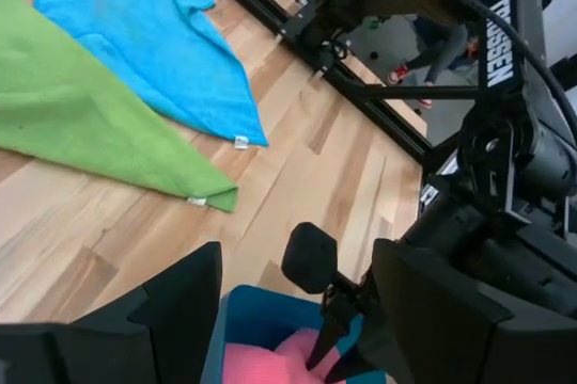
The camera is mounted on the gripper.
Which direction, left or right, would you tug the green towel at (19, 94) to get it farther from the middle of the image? left
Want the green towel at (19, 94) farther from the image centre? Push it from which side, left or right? right
